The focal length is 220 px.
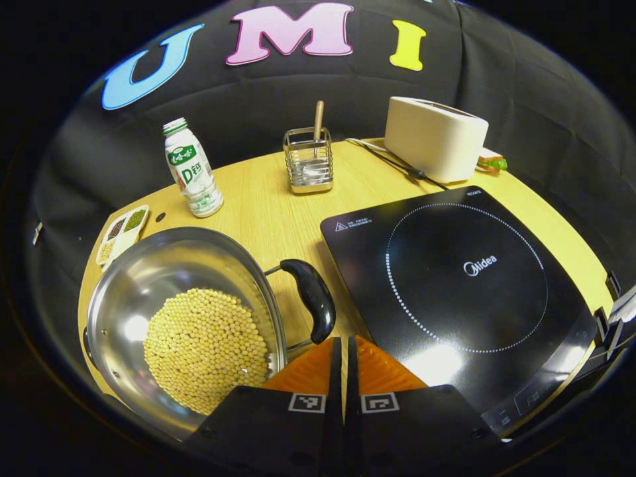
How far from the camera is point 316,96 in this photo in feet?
1.614

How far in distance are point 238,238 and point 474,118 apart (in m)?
0.455

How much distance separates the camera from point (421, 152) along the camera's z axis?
1.098ft

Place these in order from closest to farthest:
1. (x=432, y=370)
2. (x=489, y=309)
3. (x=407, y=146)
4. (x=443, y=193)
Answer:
1. (x=432, y=370)
2. (x=489, y=309)
3. (x=443, y=193)
4. (x=407, y=146)

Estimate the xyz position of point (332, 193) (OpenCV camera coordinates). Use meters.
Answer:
(0.024, -0.087, 0.354)

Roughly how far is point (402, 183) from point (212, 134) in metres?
0.526

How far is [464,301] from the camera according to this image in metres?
0.144

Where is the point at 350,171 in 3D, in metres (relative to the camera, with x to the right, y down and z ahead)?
(0.061, -0.152, 0.401)

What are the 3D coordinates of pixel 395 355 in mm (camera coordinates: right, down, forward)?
(54, 98, 125)

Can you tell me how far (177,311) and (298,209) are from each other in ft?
0.808

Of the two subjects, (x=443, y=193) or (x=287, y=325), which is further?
(x=443, y=193)

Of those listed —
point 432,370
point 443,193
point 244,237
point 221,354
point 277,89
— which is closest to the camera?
point 432,370

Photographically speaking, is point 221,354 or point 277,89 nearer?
point 221,354

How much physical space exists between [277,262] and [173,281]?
146 mm

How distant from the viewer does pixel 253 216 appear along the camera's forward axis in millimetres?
334

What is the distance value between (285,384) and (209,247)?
174 mm

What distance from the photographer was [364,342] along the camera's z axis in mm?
121

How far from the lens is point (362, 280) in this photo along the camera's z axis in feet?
0.572

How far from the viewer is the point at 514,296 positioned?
13.2 cm

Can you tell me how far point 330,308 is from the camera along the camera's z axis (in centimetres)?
13.3

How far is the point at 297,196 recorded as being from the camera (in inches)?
14.12

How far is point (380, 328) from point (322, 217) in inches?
8.20

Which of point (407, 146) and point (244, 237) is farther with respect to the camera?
point (407, 146)
